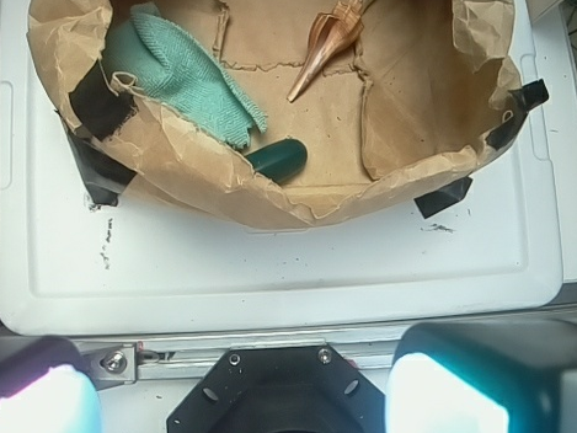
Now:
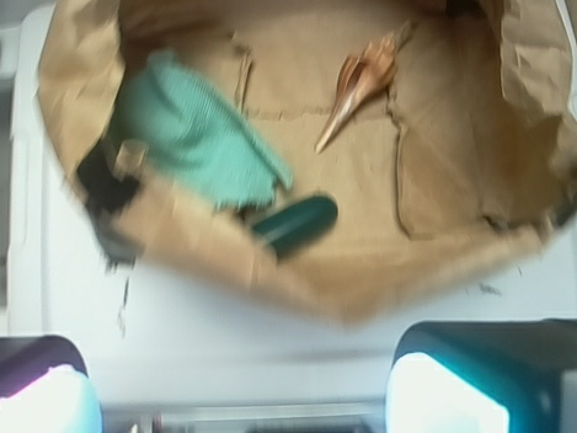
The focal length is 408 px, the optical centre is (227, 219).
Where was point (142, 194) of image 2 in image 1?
[132, 116]
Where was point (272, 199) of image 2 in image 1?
[247, 143]
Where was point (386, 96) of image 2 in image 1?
[353, 52]
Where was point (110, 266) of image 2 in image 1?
[94, 206]
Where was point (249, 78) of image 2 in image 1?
[226, 32]
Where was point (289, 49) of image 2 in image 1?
[265, 6]
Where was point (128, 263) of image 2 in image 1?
[111, 205]
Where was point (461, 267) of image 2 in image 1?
[410, 178]
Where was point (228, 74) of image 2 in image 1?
[206, 28]
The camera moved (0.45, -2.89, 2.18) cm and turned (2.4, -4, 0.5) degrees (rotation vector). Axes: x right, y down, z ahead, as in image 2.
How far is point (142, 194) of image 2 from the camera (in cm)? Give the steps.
Same point in image 1: (132, 116)
Lens distortion: small
Corrected for the turn = (132, 116) rotated by (-2.4, 4, -0.5) degrees = (162, 136)
Parallax in y = 136 − 194 = -58 px
Pixels from centre = 136 − 219 = -83 px
Depth = (focal length × move down − pixels from centre × move ahead) ÷ parallax = (408 × (-2.89) − (-83) × 2.18) ÷ (-58) = (-1179.12 − (-180.94)) ÷ (-58) = -998.18 ÷ (-58) = 17.2 cm
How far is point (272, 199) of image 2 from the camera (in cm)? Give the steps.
Same point in image 1: (247, 143)
Lens distortion: small
Corrected for the turn = (247, 143) rotated by (-2.4, 4, -0.5) degrees = (275, 160)
Parallax in y = 160 − 199 = -39 px
Pixels from centre = 160 − 219 = -59 px
Depth = (focal length × move down − pixels from centre × move ahead) ÷ parallax = (408 × (-2.89) − (-59) × 2.18) ÷ (-39) = (-1179.12 − (-128.62)) ÷ (-39) = -1050.5 ÷ (-39) = 26.9 cm
